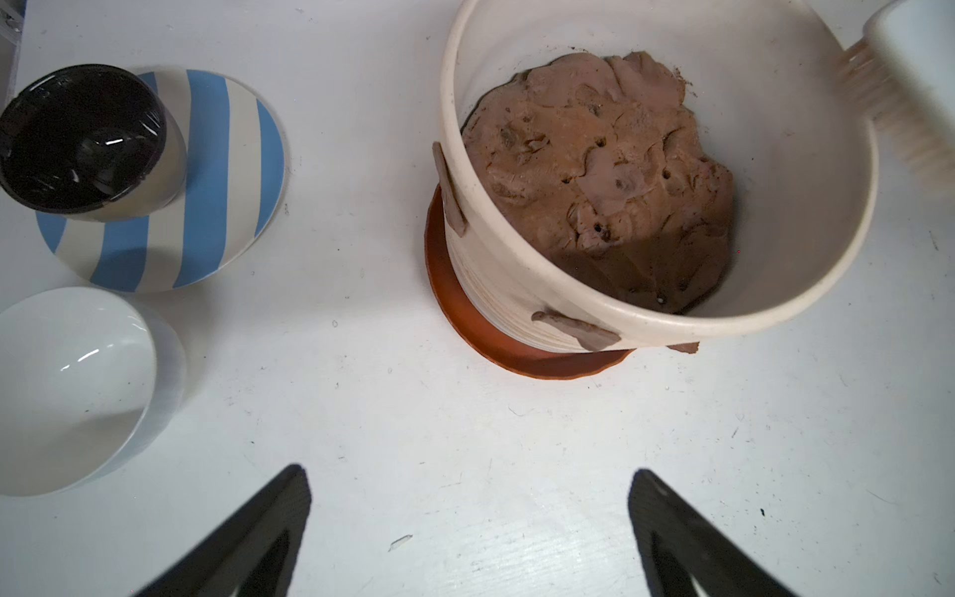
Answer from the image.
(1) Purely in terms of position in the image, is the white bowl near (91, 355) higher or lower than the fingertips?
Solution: Higher
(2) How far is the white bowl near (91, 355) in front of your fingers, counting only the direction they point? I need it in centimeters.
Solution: Approximately 14.0 centimeters
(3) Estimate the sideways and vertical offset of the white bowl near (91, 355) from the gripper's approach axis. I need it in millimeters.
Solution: 282 millimeters to the left and 64 millimeters down
